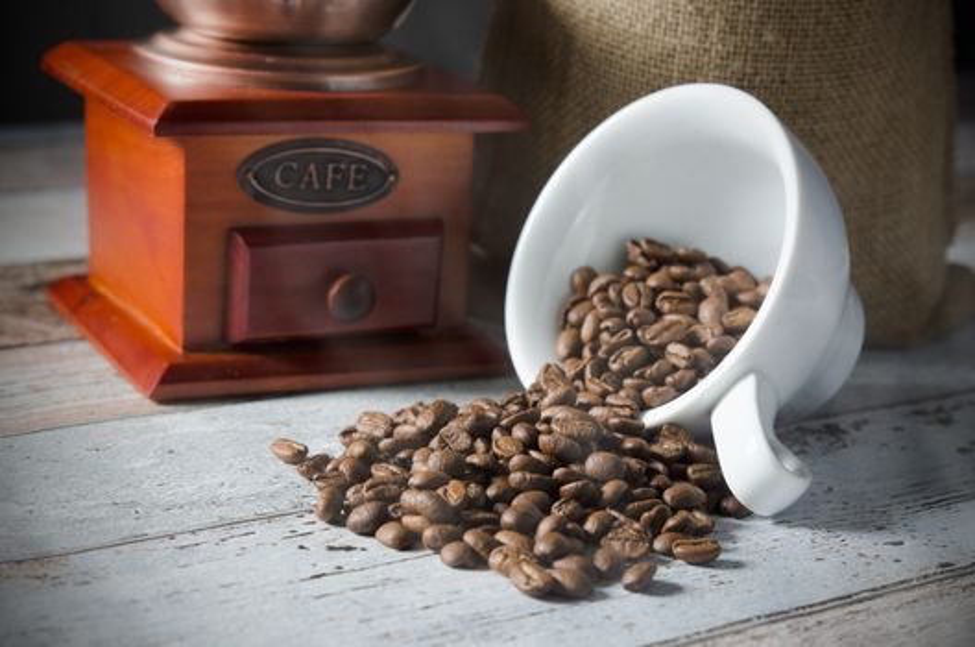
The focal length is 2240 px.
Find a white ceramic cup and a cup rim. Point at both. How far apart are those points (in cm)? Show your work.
White ceramic cup: pixel (724, 217), depth ≈ 62.8 cm
Cup rim: pixel (785, 250), depth ≈ 56.3 cm
Gap across the image ≈ 1.4 cm
Depth gap = 62.8 - 56.3 = 6.5 cm
Total distance = √(gap across the image² + depth gap²) = √(1.4² + 6.5²) = 6.6 cm
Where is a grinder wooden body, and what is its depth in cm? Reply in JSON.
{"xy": [274, 228], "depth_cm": 62.1}
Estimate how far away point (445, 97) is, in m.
0.636
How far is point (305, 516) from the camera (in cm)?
55.1
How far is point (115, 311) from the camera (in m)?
0.664
